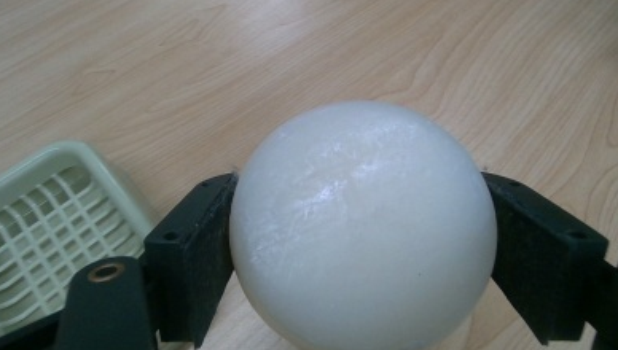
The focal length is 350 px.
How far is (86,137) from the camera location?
22.8cm

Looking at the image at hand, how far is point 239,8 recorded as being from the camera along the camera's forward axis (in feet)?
0.911

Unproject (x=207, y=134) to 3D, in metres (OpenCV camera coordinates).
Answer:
(-0.065, -0.026, 0.224)

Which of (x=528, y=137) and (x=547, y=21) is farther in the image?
(x=547, y=21)

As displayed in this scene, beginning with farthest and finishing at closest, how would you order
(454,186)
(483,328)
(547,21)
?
(547,21) > (483,328) > (454,186)

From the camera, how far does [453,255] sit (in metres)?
0.069

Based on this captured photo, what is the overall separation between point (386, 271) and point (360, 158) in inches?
0.94

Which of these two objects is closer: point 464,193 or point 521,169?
point 464,193

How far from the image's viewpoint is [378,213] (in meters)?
0.069

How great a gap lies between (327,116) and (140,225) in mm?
120

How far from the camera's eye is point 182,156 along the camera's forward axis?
217 millimetres

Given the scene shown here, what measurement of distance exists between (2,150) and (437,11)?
318 millimetres

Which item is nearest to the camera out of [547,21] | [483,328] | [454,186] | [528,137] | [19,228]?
[454,186]

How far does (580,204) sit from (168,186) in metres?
0.237

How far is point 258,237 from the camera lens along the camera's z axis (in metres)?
0.074

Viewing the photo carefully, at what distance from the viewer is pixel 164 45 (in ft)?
0.865

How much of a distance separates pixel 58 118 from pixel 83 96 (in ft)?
0.072

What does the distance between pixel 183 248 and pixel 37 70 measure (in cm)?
27.6

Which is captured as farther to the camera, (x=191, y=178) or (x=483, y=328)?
(x=191, y=178)

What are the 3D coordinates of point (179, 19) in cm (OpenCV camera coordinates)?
(-10.2, -12.3, 27.6)

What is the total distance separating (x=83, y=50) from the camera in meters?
0.266

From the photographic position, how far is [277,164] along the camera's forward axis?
7.9 cm

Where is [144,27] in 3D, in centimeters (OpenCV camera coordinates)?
(-12.9, -11.5, 27.3)
